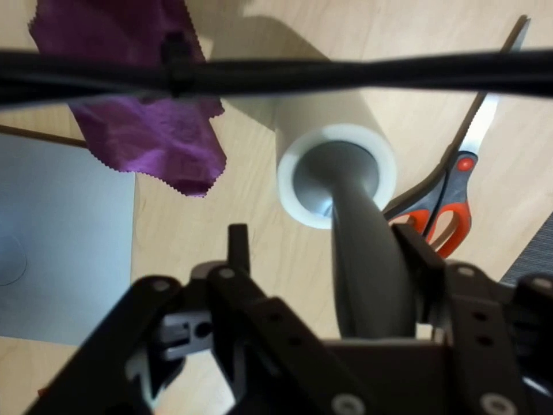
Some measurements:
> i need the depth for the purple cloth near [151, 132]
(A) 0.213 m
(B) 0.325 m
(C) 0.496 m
B
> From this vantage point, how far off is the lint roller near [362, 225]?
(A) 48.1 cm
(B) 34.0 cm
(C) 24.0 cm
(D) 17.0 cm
D
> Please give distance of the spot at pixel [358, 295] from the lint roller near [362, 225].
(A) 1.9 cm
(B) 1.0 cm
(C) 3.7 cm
C
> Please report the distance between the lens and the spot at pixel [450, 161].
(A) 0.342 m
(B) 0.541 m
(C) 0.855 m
A
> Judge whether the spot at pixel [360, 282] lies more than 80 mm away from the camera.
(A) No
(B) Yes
B
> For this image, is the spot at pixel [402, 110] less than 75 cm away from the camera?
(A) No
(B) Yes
B
